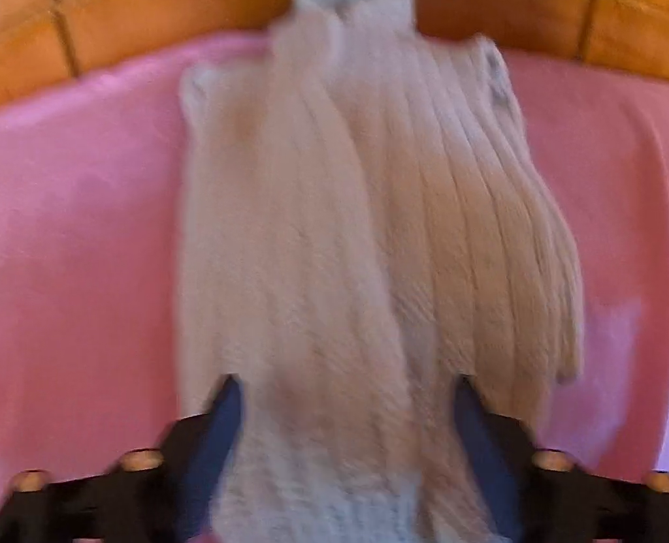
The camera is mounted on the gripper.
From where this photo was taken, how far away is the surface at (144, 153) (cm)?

29.7 cm

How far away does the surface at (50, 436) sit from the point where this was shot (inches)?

6.3 in

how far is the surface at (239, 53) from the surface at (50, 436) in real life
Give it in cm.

42.2 cm

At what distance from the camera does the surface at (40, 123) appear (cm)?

35.4 cm

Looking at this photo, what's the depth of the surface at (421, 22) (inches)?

18.0 in

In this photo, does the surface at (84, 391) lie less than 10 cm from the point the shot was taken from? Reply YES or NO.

NO

